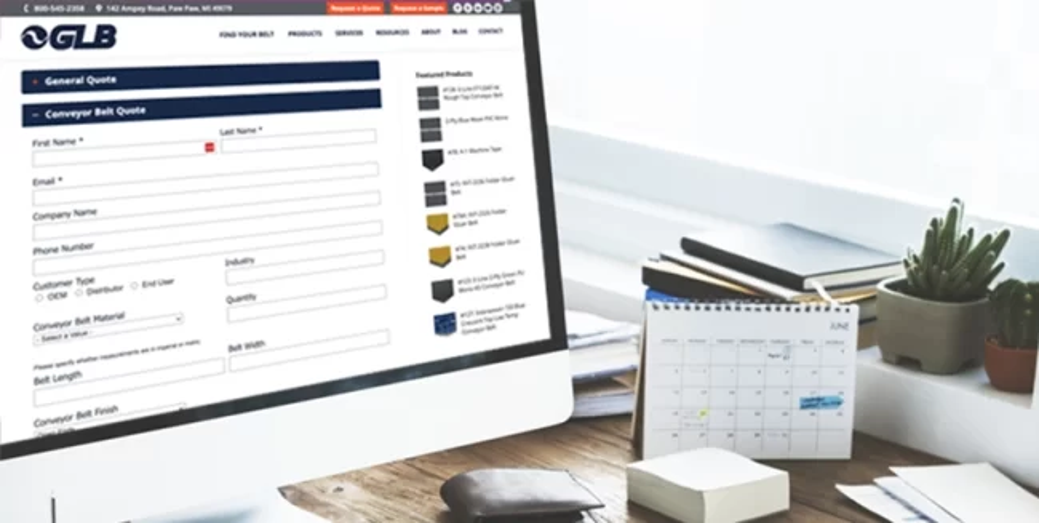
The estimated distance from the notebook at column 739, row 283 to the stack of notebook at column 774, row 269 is 0.04m.
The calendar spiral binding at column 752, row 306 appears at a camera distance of 2.12m.
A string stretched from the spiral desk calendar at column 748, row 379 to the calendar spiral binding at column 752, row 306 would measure 0.07m.
